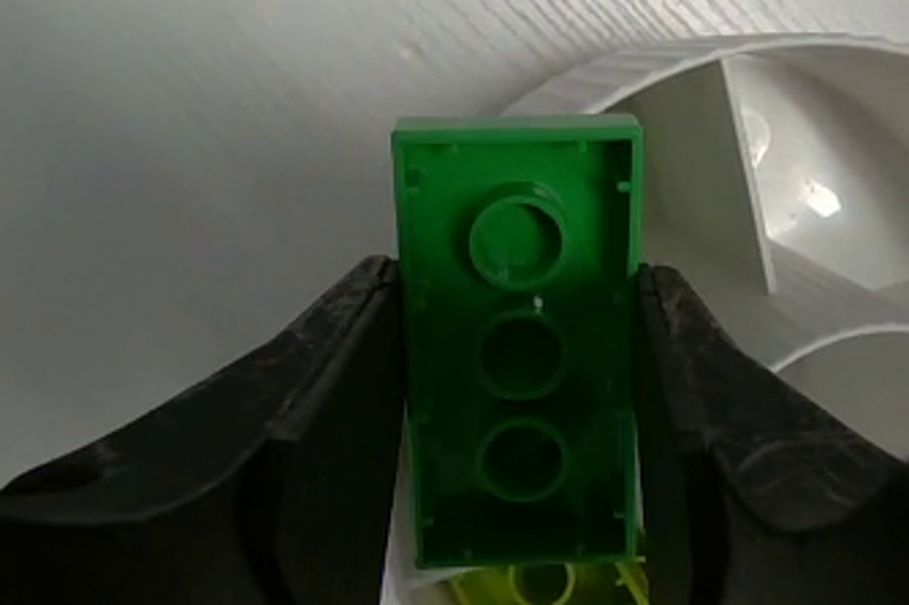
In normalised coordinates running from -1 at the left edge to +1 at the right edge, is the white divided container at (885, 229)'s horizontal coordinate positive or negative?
Positive.
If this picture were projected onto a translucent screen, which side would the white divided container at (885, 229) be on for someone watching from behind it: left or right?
Left.
